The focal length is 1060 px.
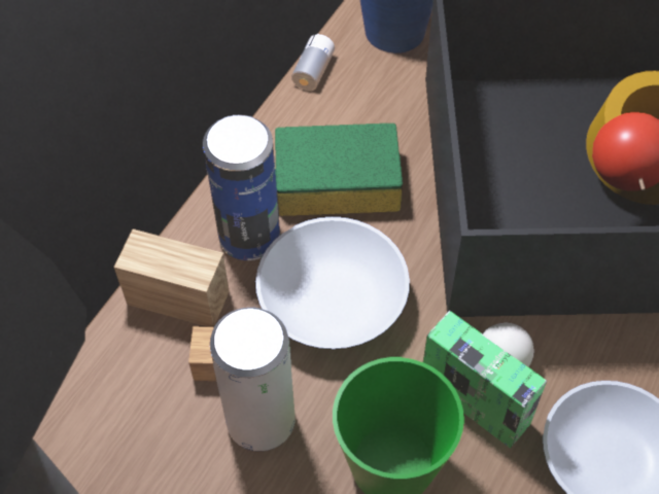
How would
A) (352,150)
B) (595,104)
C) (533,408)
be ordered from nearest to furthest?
(533,408) → (352,150) → (595,104)

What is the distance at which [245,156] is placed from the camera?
78.8cm

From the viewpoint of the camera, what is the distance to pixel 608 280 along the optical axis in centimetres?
82.2

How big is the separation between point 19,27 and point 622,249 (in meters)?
0.66

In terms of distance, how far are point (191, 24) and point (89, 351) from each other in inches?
26.60

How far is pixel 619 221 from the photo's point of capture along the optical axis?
91.3 centimetres

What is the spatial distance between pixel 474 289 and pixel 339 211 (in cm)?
15.2

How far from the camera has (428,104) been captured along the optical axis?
979 millimetres

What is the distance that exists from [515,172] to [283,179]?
21.0 cm

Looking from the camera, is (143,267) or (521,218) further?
(521,218)

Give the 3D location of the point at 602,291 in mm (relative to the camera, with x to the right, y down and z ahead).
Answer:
(216, 35, 836)

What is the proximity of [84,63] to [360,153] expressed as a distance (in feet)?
1.51

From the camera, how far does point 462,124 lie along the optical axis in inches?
38.33

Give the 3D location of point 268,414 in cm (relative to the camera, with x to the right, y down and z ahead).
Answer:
(-4.3, 11.8, 74.6)

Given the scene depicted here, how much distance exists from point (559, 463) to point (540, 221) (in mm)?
225

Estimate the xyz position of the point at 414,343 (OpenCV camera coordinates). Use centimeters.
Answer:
(6.8, 7.8, 85.3)

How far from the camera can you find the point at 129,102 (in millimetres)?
1350

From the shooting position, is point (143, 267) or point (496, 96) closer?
point (143, 267)

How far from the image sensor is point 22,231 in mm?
1253

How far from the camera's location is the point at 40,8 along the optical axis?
3.630 feet

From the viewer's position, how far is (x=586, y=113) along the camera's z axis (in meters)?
0.98

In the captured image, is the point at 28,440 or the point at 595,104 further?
the point at 595,104

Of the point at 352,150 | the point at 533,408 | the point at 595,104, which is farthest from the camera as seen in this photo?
the point at 595,104
